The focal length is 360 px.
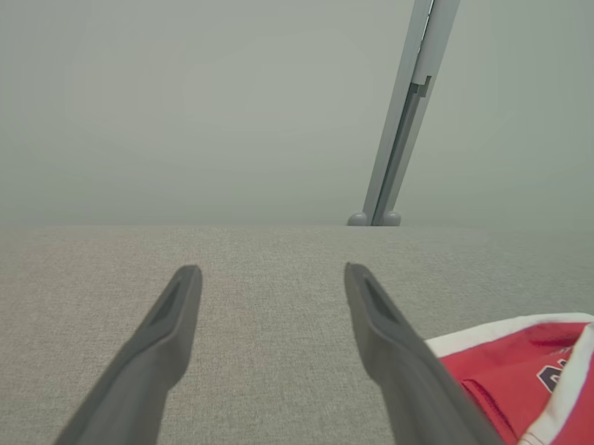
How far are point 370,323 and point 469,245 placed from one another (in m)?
0.380

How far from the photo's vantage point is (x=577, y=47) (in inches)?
25.88

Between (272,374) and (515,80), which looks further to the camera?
(515,80)

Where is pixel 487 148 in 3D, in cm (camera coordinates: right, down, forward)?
(37.1, -14.3, 73.2)

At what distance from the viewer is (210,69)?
1.824ft

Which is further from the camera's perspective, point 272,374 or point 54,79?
point 54,79

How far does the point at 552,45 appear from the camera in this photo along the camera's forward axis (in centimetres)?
64.7

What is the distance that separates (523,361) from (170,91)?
21.82 inches

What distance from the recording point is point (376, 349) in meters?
0.080

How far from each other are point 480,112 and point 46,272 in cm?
72.0

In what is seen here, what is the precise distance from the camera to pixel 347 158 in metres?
0.682

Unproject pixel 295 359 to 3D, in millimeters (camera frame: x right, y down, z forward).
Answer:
(-1, 91, 233)

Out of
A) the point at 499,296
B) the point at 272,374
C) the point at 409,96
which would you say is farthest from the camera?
the point at 409,96

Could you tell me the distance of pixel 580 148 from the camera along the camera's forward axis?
768 millimetres

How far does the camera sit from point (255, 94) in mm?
588

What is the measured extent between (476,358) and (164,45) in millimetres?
547

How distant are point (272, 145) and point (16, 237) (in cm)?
40.6

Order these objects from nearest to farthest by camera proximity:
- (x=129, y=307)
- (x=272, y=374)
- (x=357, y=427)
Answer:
(x=357, y=427) < (x=272, y=374) < (x=129, y=307)

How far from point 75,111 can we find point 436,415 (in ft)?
2.076

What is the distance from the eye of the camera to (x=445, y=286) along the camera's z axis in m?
0.329

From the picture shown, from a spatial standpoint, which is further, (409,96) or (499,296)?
(409,96)

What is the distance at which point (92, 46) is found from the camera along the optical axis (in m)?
0.505

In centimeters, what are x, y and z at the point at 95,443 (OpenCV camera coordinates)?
(-3.1, 3.4, 5.1)
